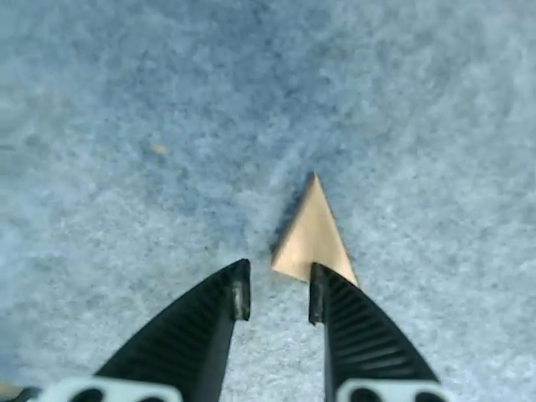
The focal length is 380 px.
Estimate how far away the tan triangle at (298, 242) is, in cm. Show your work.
True span ≈ 2.3 cm
Opposite edges: (273, 252), (336, 228)
Span in the image = √((336 - 273)² + (252 - 228)²) = 67 px
Depth = focal length × true span / span in the image = 380 × 2.3 / 67 = 13.0 cm
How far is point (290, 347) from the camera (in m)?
0.145
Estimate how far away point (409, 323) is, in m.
0.135
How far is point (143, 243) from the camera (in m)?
0.129
